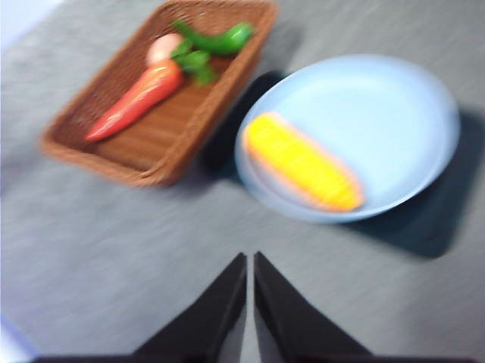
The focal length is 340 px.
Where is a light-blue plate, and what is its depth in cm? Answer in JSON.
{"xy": [377, 111], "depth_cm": 36.6}
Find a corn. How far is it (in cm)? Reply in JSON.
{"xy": [312, 172], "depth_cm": 30.1}
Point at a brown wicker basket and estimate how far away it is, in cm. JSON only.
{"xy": [148, 154], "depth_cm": 41.2}
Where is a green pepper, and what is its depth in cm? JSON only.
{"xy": [228, 43], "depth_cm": 42.4}
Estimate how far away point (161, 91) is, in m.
0.44
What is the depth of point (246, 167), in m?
0.34
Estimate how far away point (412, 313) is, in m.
0.26
